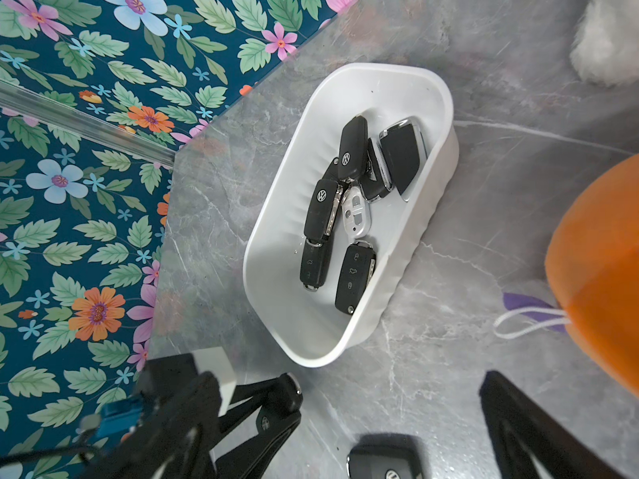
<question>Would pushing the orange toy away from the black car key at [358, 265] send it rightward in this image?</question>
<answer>Yes.</answer>
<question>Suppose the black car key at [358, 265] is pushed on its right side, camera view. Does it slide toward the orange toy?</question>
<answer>No.</answer>
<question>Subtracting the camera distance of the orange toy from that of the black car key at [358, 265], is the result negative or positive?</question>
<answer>Positive.</answer>
